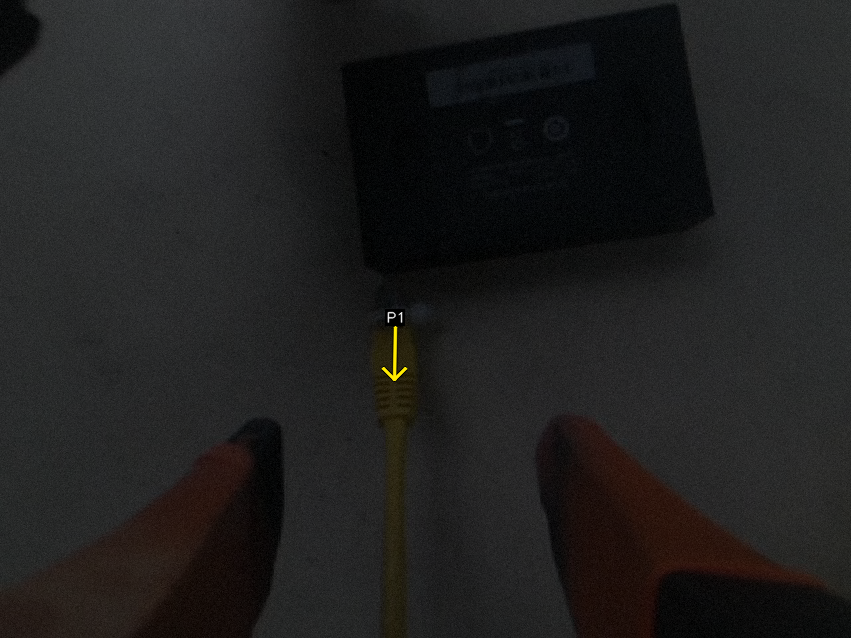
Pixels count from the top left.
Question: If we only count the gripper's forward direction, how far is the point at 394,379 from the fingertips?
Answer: For the fingertips to be even with the point at 394,379, the arm must advance 4.0 centimetres.

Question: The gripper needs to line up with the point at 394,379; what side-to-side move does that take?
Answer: Compared with the fingertips, the point at 394,379 sits off to the side by 0.6 centimetres left.

